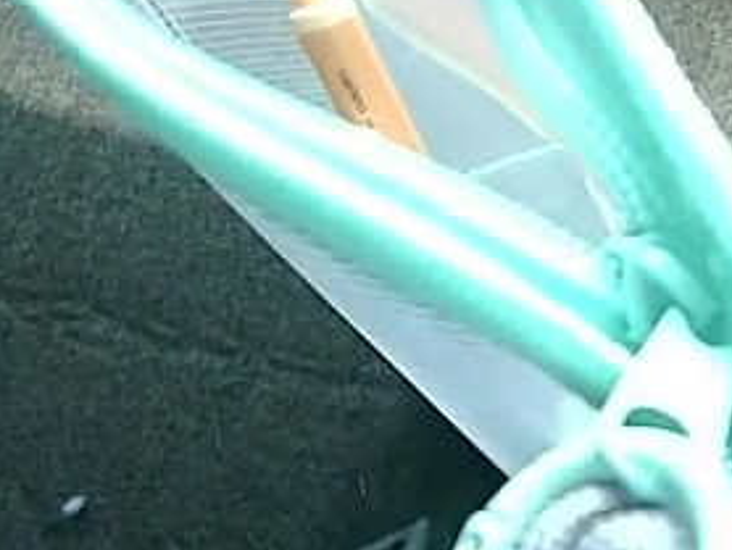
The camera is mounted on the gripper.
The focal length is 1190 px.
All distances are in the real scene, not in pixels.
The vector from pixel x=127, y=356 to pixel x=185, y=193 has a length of 5.1 cm.
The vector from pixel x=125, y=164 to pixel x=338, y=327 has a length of 9.0 cm.
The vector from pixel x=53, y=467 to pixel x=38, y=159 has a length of 9.9 cm.
